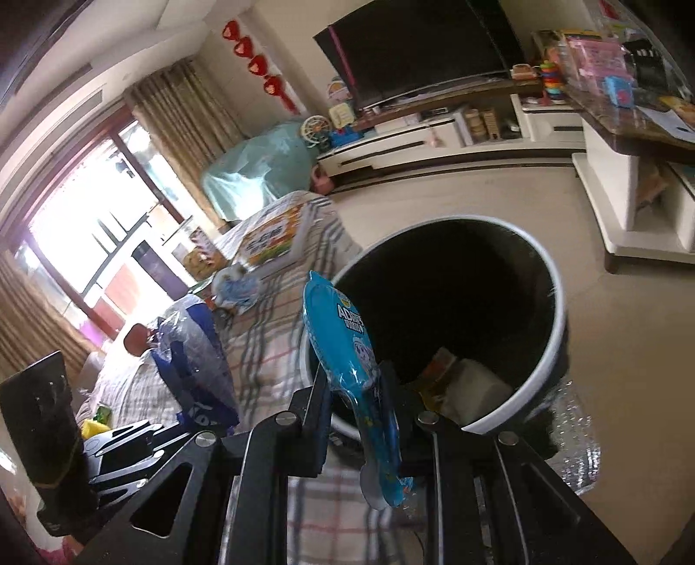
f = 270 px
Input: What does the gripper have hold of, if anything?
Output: The gripper is holding a blue plastic packet between its black jaws.
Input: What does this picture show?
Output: It shows a gripper holding a blue packet by an open bin in a living room with a television and a plaid-covered surface.
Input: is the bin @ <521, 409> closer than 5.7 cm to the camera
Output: no
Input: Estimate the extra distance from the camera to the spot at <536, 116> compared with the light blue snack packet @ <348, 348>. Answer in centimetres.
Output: approx. 76 cm
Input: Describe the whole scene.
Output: A black gripper holds a blue packet in front of a dark, round bin with a pale rim and some rubbish inside. To the left, a plaid cloth covers a surface with packets and other items on it, near a bright window with brown curtains. Behind are a large television above a long white cabinet, red hanging decorations on the wall, and a cluttered table to the right.
